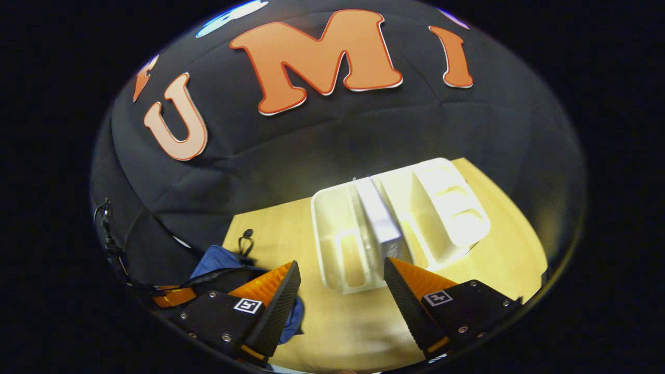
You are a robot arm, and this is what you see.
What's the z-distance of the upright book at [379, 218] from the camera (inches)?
Somewhere near 9.8 in.

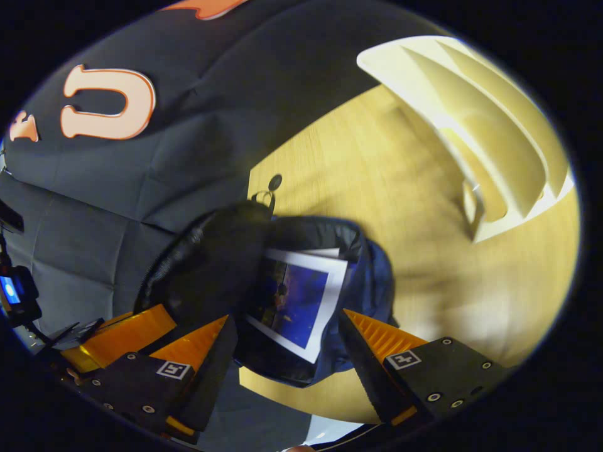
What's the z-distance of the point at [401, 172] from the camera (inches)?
Somewhere near 11.8 in.

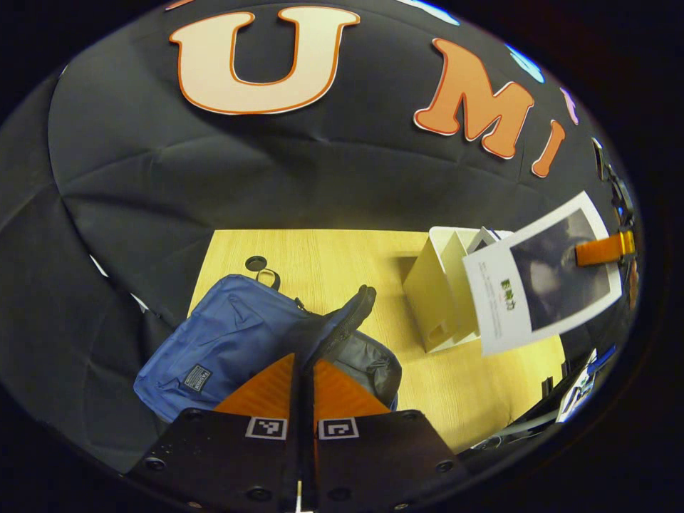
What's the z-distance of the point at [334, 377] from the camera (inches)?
Somewhere near 4.2 in.

